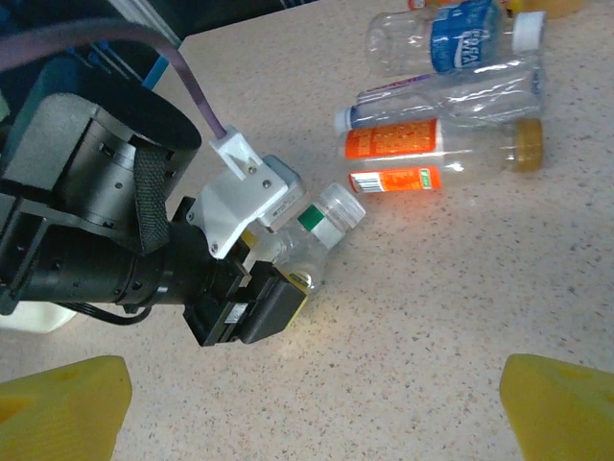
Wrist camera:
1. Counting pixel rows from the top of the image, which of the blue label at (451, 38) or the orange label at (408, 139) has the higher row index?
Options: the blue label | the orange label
the orange label
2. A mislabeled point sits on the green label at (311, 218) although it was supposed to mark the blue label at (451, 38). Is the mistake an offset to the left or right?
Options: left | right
left
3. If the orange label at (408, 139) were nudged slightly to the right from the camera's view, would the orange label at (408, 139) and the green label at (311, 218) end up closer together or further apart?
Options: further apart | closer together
further apart
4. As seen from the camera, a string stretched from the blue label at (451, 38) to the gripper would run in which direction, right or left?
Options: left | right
left
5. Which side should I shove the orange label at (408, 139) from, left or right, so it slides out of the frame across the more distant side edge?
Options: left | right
right
